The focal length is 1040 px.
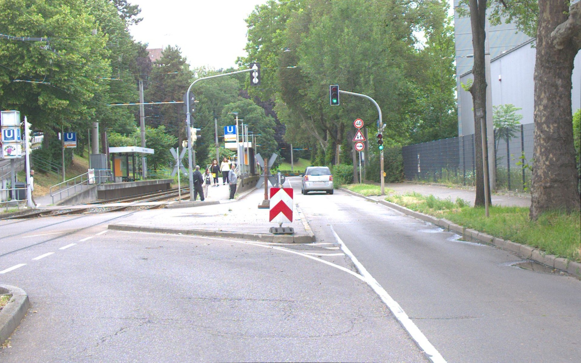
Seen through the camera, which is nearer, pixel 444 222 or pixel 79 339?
pixel 79 339

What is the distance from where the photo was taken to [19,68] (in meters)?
57.8

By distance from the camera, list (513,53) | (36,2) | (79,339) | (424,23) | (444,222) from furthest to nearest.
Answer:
(424,23) → (513,53) → (36,2) → (444,222) → (79,339)

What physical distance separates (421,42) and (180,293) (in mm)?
62234

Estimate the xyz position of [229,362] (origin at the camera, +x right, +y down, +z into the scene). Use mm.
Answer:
(-461, 1434, 8089)

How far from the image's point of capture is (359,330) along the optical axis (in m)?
9.83

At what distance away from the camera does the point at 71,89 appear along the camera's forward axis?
59902 millimetres

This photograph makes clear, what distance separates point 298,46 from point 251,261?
5999 centimetres

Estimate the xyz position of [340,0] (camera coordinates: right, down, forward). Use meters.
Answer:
(3.42, -11.62, 68.44)

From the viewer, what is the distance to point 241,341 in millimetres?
9102

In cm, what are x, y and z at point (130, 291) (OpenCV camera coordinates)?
(-194, 139, 1276)

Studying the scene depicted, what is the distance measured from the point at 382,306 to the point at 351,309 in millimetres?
382

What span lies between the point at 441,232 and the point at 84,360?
18145mm

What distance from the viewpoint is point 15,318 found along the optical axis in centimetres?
951

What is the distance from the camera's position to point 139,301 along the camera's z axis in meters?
11.8

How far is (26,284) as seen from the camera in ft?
44.7

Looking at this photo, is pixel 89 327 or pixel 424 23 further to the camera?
pixel 424 23

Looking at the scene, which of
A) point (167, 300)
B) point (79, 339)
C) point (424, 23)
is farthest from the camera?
point (424, 23)

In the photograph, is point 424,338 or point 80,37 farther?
point 80,37

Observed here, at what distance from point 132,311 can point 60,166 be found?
2329 inches

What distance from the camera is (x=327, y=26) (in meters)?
67.6

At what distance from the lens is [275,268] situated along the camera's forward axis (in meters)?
16.0

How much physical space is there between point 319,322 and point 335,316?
49 cm
